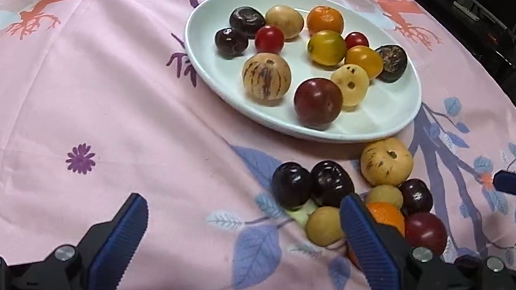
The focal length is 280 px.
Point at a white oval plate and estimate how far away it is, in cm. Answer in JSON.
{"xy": [389, 107], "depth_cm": 26.1}
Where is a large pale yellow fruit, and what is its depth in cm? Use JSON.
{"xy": [387, 162], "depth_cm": 19.1}
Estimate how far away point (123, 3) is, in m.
0.339
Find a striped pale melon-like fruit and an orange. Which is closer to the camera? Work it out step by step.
Striped pale melon-like fruit: pixel (266, 73), depth ~ 22.0 cm
Orange: pixel (323, 17), depth ~ 30.8 cm
Depths: 22.0 < 30.8
Closer to the camera: striped pale melon-like fruit
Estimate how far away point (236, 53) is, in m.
0.277
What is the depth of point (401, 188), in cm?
19.1
